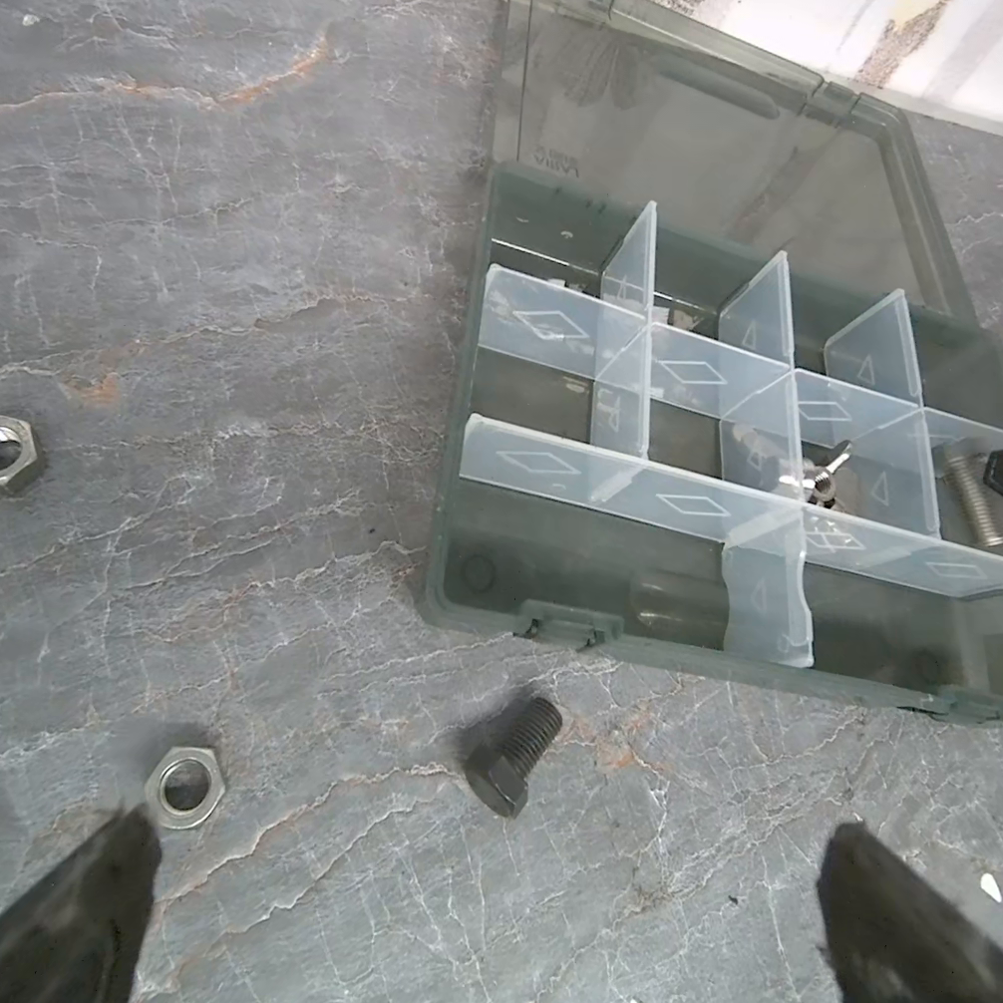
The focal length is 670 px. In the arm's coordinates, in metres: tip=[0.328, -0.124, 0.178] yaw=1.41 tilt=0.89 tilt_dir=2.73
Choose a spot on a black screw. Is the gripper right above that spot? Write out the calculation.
Black screw: at (501, 761)
Where the gripper would land: (339, 796)
Error right in the image ≈ 0.055 m
Error up in the image ≈ 0.011 m
Image right, in the arm's axes = (cos(yaw), sin(yaw)) = (cos(1.41), sin(1.41)) = (0.160, 0.987)
Image up, in the arm's axes = (-sin(yaw), cos(yaw)) = (-0.987, 0.160)
Move = error right × image right + error up × image up = 0.055 × (0.160, 0.987) + 0.011 × (-0.987, 0.160) = (-0.002, 0.056) m
New position = tip + move = (0.328, -0.124) + (-0.002, 0.056) = (0.326, -0.068) m
Distance to move = √((-0.002)² + 0.056²) = 0.056 m
Lined up (within 0.02 m)? 0.056 ≥ 0.02, so no
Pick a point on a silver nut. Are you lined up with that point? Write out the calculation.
Silver nut: at (2, 462)
Where the gripper would land: (339, 796)
Error right in the image ≈ -0.133 m
Error up in the image ≈ 0.108 m
Image right, in the arm's axes = (cos(yaw), sin(yaw)) = (cos(1.41), sin(1.41)) = (0.160, 0.987)
Image up, in the arm's axes = (-sin(yaw), cos(yaw)) = (-0.987, 0.160)
Move = error right × image right + error up × image up = -0.133 × (0.160, 0.987) + 0.108 × (-0.987, 0.160) = (-0.128, -0.114) m
New position = tip + move = (0.328, -0.124) + (-0.128, -0.114) = (0.200, -0.238) m
Distance to move = √((-0.128)² + (-0.114)²) = 0.171 m
Lined up (within 0.02 m)? 0.171 ≥ 0.02, so no
